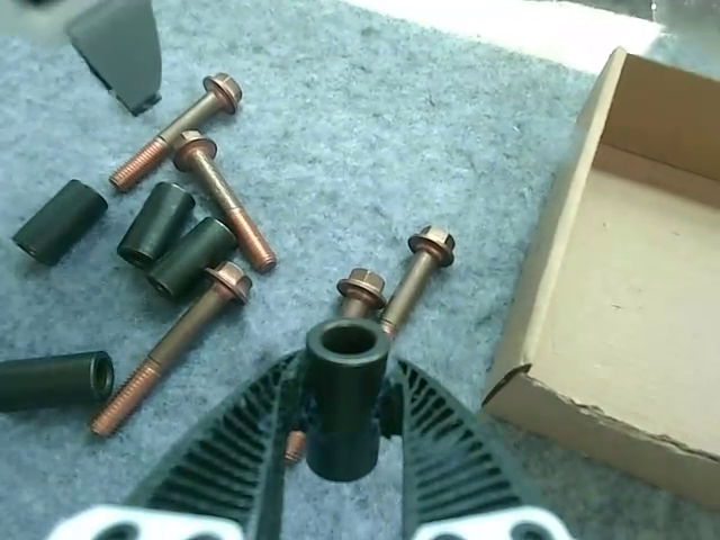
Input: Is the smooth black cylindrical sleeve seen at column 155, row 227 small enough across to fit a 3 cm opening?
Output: Yes.
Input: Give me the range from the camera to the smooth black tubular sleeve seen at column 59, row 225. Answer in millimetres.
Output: 205 mm.
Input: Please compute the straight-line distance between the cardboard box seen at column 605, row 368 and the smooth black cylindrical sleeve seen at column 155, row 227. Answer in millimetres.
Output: 186 mm.
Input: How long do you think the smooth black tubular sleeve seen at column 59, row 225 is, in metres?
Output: 0.035 m.
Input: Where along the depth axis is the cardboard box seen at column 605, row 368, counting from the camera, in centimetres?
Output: 19.6 cm.
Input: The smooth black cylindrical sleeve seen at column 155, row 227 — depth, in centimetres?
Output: 20.5 cm.
